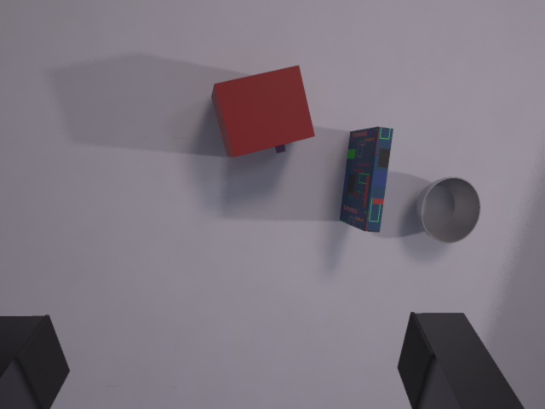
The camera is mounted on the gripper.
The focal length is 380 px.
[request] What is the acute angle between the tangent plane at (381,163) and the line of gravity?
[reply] 90°.
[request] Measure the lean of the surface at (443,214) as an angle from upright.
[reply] 90°.
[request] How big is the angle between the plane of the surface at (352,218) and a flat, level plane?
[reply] 90°.
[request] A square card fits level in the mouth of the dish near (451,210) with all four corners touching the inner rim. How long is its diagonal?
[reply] 2.6 inches.
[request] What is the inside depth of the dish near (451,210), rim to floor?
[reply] 1.1 inches.
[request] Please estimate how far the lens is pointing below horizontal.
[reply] 77°.
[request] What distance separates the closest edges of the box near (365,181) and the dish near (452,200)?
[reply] 2.3 inches.
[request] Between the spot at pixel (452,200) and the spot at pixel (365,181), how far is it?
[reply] 5.4 inches.
